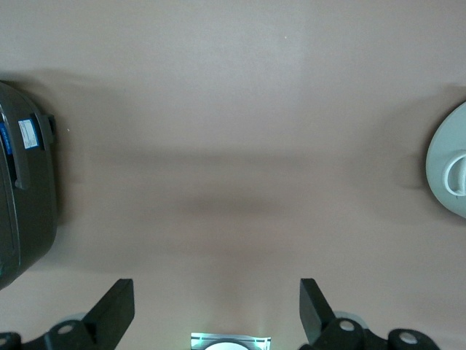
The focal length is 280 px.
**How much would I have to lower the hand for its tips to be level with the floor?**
I'd estimate 403 millimetres.

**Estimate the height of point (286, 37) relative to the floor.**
It's 0 millimetres up.

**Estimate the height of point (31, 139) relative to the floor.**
Its height is 92 millimetres.

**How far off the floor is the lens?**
The camera is at 543 millimetres.

